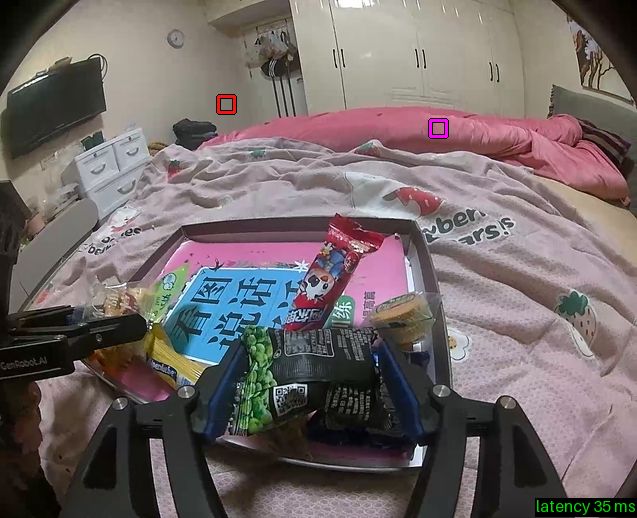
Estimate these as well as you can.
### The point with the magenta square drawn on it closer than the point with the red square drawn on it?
Yep.

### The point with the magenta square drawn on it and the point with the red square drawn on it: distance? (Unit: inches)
Approximately 108.7 inches.

